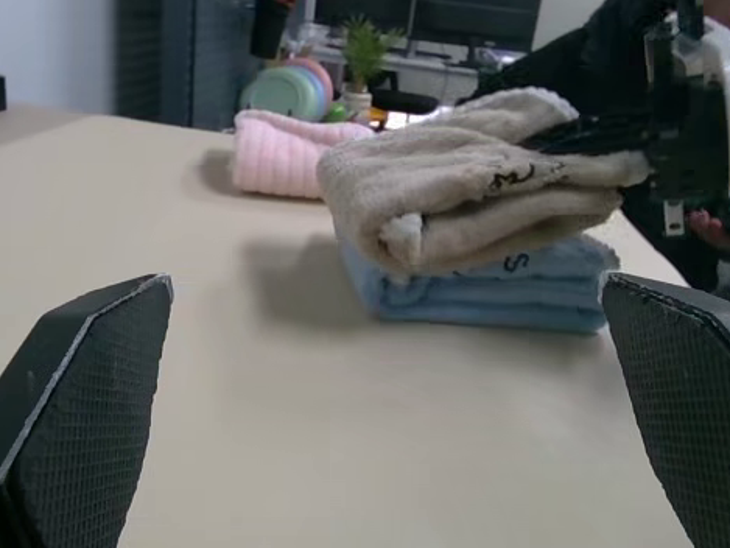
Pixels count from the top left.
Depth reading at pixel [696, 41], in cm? About 28.4 cm.
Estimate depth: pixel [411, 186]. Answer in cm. About 30.4 cm.
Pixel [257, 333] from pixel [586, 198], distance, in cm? About 17.6 cm.
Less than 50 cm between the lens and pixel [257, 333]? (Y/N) Y.
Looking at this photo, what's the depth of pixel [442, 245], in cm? About 30.6 cm.
